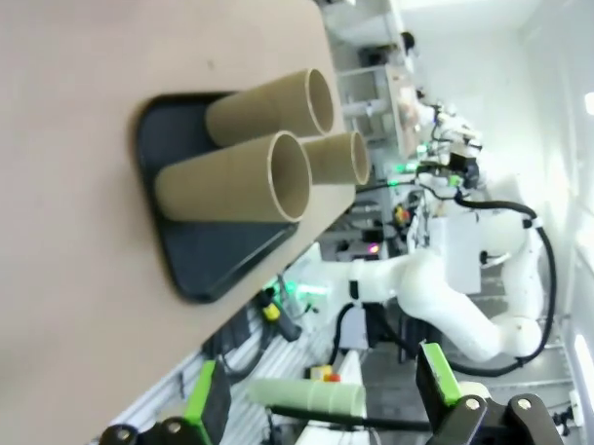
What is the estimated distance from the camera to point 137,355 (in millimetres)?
334

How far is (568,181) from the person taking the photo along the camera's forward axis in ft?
10.629

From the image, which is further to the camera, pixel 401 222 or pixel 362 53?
pixel 362 53

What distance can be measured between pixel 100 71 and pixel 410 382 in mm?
4078

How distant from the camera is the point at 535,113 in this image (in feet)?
12.899

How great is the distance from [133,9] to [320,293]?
0.778 m

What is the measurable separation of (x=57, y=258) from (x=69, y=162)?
0.294 ft

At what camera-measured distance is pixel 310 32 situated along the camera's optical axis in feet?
2.708

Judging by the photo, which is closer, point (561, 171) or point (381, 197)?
point (381, 197)

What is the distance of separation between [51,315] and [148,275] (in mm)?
126

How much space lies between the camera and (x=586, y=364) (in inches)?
97.02

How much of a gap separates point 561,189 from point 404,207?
2.730 metres

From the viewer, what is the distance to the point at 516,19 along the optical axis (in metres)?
3.351

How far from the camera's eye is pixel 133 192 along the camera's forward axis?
13.79 inches

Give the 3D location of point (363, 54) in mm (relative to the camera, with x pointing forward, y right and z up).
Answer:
(4872, 995, 2531)

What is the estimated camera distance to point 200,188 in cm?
33.5

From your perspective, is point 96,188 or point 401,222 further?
point 401,222

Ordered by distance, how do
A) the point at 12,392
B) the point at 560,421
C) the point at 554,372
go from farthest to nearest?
the point at 554,372 > the point at 560,421 > the point at 12,392

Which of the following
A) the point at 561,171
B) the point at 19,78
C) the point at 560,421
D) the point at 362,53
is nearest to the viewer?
the point at 19,78

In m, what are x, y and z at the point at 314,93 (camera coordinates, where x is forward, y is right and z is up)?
(0.443, 0.023, 0.167)

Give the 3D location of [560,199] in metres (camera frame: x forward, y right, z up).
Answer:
(3.506, 3.220, 0.304)

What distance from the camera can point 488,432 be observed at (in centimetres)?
8.2

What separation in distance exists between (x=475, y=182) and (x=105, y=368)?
836 mm
